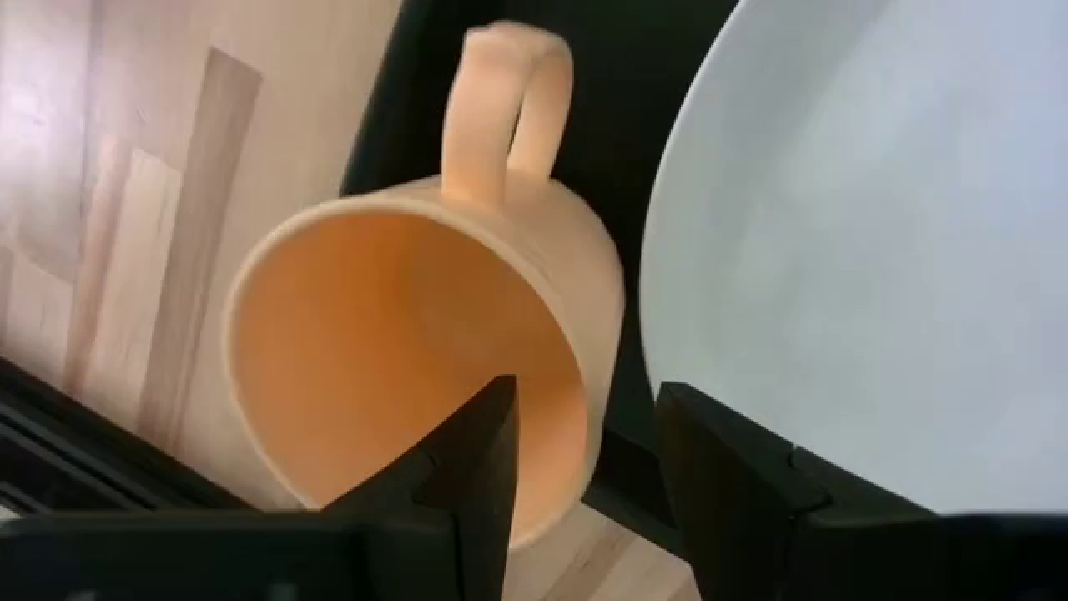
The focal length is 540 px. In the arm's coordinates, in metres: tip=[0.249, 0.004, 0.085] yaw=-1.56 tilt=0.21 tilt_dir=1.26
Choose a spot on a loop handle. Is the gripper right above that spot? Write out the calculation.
Loop handle: pixel (474, 131)
Where the gripper would land: (600, 353)
Offset right in the image ≈ -0.027 m
Offset up in the image ≈ 0.052 m
Image right, in the arm's axes = (cos(yaw), sin(yaw)) = (cos(-1.56), sin(-1.56)) = (0.011, -1.000)
Image up, in the arm's axes = (-sin(yaw), cos(yaw)) = (1.000, 0.011)
Move = offset right * image right + offset up * image up = -0.027 * (0.011, -1.000) + 0.052 * (1.000, 0.011) = (0.052, 0.028) m
Goal = tip + move = (0.249, 0.004) + (0.052, 0.028) = (0.301, 0.032) m
Length of the move = sqrt(0.052^2 + 0.028^2) = 0.059 m
Lined up (within 0.02 m)? 0.059 >= 0.02, so no
